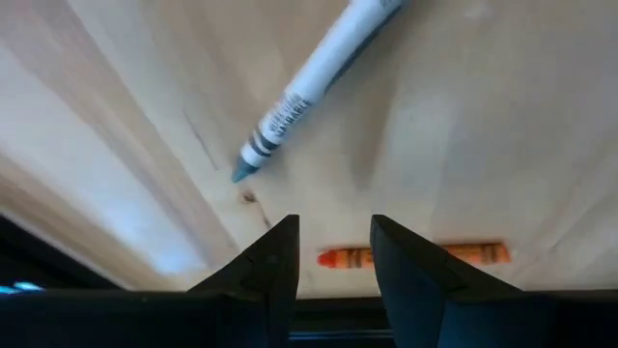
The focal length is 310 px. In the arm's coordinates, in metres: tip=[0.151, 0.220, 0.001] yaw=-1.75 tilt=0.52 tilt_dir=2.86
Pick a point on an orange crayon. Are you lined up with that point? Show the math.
Orange crayon: at (478, 254)
Going straight down, the gripper lands at: (340, 204)
Error right in the image: about 0.064 m
Error up in the image: about -0.032 m
Image right, in the arm's axes = (cos(yaw), sin(yaw)) = (cos(-1.75), sin(-1.75)) = (-0.178, -0.984)
Image up, in the arm's axes = (-sin(yaw), cos(yaw)) = (0.984, -0.178)
Move = error right * image right + error up * image up = 0.064 * (-0.178, -0.984) + (-0.032) * (0.984, -0.178) = (-0.043, -0.057) m
New position = tip + move = (0.151, 0.220) + (-0.043, -0.057) = (0.108, 0.163) m
Length of the move = sqrt((-0.043)^2 + (-0.057)^2) = 0.071 m
Lined up (within 0.02 m)? 0.071 >= 0.02, so no
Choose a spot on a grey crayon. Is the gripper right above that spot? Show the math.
Grey crayon: at (311, 85)
Going straight down, the gripper lands at: (340, 204)
Error right in the image: about -0.011 m
Error up in the image: about 0.053 m
Image right, in the arm's axes = (cos(yaw), sin(yaw)) = (cos(-1.75), sin(-1.75)) = (-0.178, -0.984)
Image up, in the arm's axes = (-sin(yaw), cos(yaw)) = (0.984, -0.178)
Move = error right * image right + error up * image up = -0.011 * (-0.178, -0.984) + 0.053 * (0.984, -0.178) = (0.054, 0.001) m
New position = tip + move = (0.151, 0.220) + (0.054, 0.001) = (0.205, 0.221) m
Length of the move = sqrt(0.054^2 + 0.001^2) = 0.054 m
Lined up (within 0.02 m)? 0.054 >= 0.02, so no
